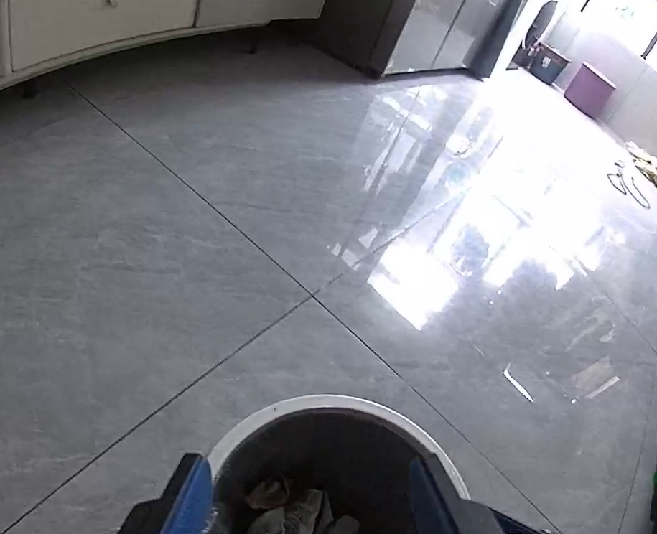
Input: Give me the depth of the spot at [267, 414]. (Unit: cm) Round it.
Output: That's 34 centimetres.
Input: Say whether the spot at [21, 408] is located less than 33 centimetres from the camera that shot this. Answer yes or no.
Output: No.
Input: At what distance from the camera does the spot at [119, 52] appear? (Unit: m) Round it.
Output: Around 1.25 metres.
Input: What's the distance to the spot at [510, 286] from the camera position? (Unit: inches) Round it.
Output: Looks like 40 inches.
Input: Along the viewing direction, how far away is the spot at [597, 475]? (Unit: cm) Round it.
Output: It's about 73 centimetres away.
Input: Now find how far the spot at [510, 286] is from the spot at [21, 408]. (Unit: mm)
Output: roughly 1037 millimetres
